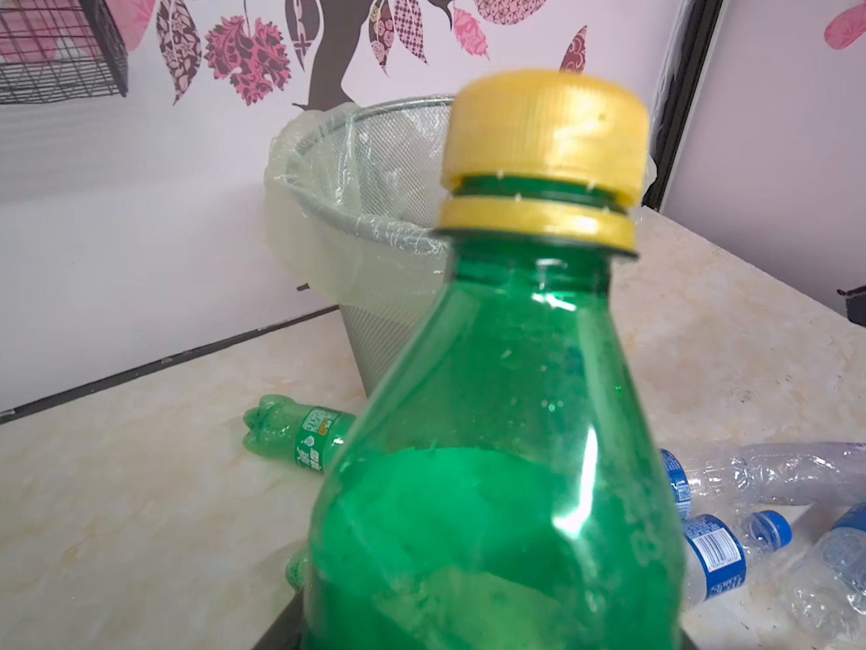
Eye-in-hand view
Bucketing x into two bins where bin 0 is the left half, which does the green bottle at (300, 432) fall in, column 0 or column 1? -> Column 0
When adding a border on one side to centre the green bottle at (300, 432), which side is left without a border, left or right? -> Right
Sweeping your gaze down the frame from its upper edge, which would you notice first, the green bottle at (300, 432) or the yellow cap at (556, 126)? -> The yellow cap
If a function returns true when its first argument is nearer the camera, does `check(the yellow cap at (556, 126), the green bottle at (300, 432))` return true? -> Yes
